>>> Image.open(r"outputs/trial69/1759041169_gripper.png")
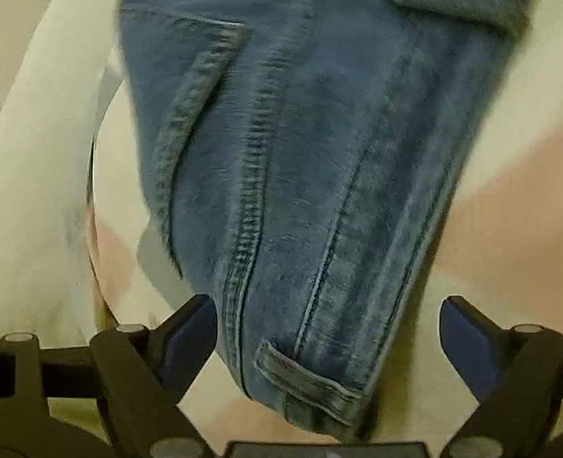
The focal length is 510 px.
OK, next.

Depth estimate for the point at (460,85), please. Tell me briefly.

6.2 inches or so.

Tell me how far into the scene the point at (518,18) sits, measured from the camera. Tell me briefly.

Approximately 5.8 inches.

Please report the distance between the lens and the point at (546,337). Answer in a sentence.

It's roughly 3.6 inches from the lens.

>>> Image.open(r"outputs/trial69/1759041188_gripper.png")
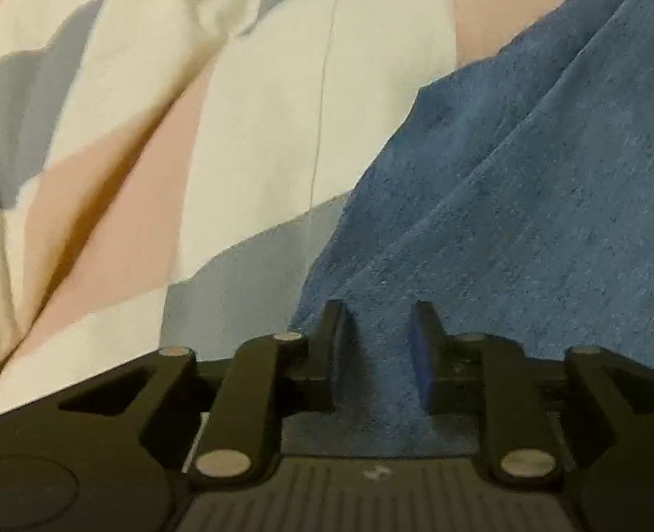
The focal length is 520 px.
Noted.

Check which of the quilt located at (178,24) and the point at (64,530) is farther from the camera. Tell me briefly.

Farther: the quilt located at (178,24)

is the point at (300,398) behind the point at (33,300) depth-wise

No.

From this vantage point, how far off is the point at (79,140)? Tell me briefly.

Depth: 9.7 inches.

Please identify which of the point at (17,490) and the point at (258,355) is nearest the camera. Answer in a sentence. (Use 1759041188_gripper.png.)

That's the point at (17,490).

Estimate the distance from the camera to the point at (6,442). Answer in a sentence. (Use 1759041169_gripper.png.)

The camera is 2.4 inches from the point at (6,442).

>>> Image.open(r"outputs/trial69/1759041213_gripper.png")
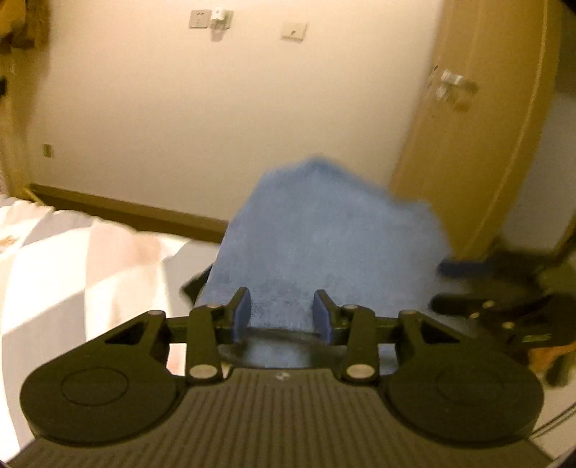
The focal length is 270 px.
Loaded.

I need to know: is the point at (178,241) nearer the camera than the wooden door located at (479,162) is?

Yes.

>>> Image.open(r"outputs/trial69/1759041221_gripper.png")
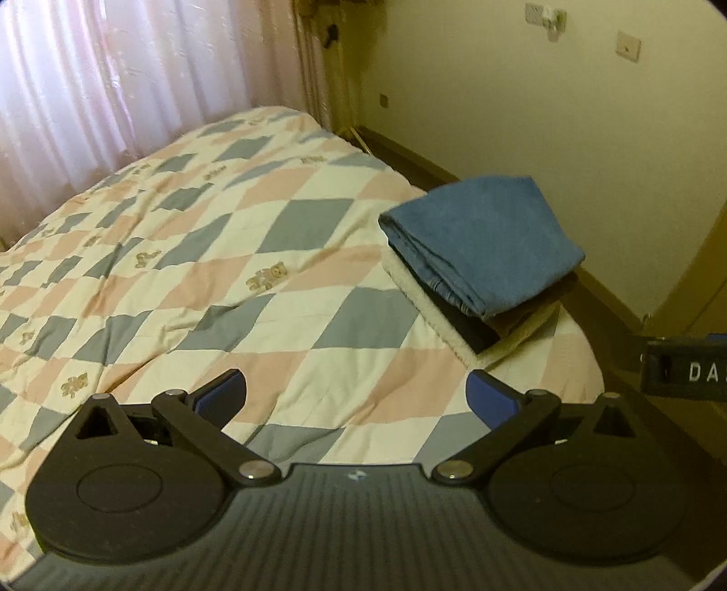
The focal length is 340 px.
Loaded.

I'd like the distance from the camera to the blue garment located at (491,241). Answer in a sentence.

It's roughly 18.0 inches from the lens.

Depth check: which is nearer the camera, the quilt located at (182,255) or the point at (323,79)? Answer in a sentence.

The quilt located at (182,255) is nearer.

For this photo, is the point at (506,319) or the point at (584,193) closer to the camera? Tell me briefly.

Going with the point at (506,319).

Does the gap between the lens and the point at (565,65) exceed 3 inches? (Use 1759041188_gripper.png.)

Yes.

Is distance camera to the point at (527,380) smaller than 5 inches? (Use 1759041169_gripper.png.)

Yes.

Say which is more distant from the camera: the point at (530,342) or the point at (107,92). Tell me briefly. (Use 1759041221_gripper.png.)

The point at (107,92), by depth.

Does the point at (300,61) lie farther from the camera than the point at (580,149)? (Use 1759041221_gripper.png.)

Yes.

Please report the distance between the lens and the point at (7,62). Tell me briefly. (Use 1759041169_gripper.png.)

Looks like 26.6 inches.

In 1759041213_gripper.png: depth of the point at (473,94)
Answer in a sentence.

The camera is 27.4 inches from the point at (473,94).

